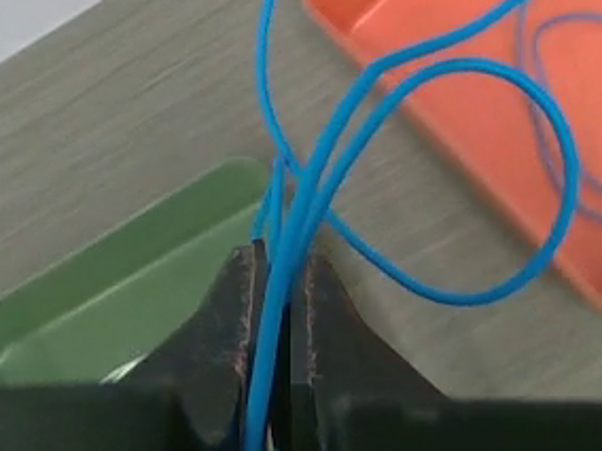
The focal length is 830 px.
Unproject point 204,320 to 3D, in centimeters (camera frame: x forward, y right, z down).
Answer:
(10.8, -1.2, 1.2)

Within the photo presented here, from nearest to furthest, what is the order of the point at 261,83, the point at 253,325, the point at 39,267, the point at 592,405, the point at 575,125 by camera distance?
the point at 592,405
the point at 253,325
the point at 575,125
the point at 261,83
the point at 39,267

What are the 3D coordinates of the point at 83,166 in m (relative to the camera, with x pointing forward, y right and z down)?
(0.421, -0.110, -0.030)

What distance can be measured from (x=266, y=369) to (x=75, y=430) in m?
0.06

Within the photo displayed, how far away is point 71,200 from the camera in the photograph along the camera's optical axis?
420mm

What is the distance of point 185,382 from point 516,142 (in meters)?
0.30

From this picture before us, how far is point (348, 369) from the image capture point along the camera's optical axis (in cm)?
9.1

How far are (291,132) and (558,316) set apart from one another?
0.14 meters

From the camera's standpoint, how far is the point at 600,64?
35.4 cm

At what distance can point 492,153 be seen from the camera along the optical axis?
36.2cm

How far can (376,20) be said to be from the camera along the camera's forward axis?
385 millimetres

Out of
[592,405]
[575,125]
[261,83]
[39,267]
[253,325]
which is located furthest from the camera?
[39,267]

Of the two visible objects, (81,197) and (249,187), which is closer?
(249,187)

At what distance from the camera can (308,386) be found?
0.281 ft

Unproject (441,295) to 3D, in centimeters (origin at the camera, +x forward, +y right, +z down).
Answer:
(35.7, 6.0, 3.0)

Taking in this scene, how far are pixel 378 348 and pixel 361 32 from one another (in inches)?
12.12

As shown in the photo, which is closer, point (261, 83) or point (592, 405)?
point (592, 405)

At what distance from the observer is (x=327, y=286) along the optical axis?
0.12 meters

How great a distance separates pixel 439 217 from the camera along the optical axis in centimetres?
36.5

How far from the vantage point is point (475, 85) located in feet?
1.21

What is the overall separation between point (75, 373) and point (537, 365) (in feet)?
0.70

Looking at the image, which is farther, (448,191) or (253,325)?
(448,191)

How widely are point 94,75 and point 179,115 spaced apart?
2.18 inches
